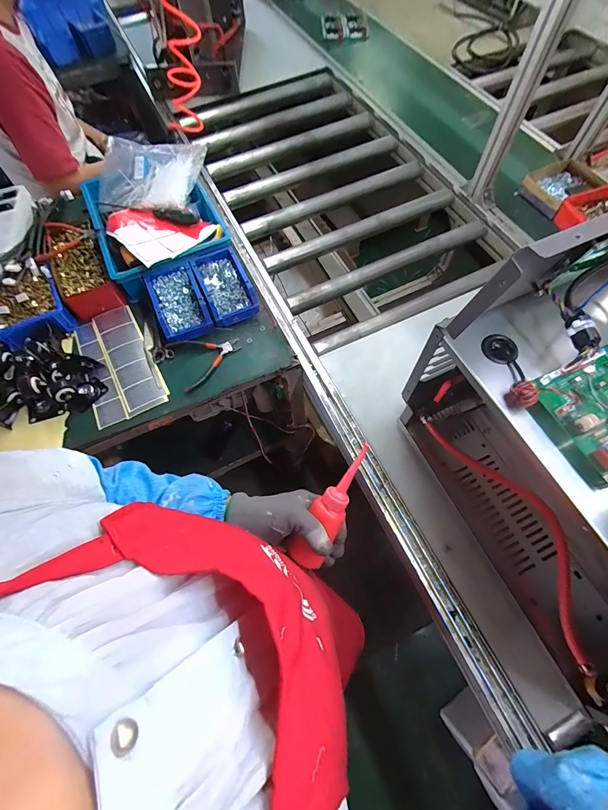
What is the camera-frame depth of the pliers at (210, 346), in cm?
75.2
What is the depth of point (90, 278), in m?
0.802
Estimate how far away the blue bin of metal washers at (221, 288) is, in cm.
79.9
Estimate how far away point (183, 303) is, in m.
0.748
